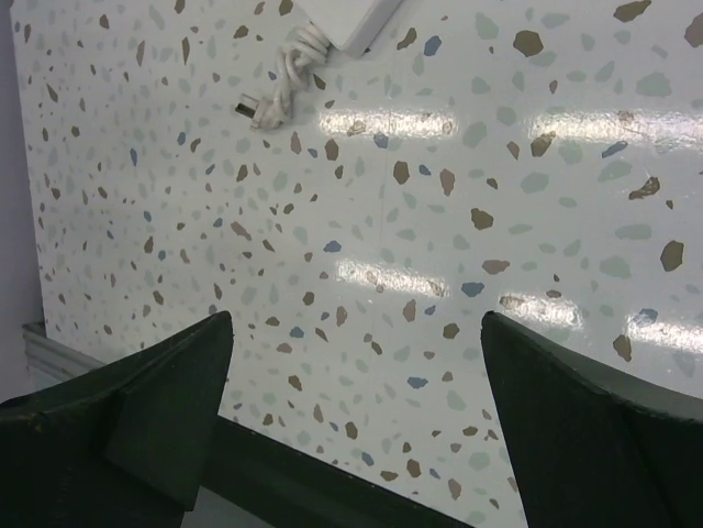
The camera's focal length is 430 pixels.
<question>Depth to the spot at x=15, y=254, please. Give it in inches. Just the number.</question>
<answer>27.3</answer>
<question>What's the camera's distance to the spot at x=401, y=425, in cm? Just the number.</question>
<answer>40.9</answer>
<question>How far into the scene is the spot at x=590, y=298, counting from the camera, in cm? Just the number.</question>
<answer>31.3</answer>
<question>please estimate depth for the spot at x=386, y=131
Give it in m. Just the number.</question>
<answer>0.364</answer>
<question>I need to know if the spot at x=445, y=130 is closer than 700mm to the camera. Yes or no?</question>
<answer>yes</answer>
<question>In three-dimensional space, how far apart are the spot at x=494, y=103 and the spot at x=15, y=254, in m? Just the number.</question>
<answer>0.764</answer>
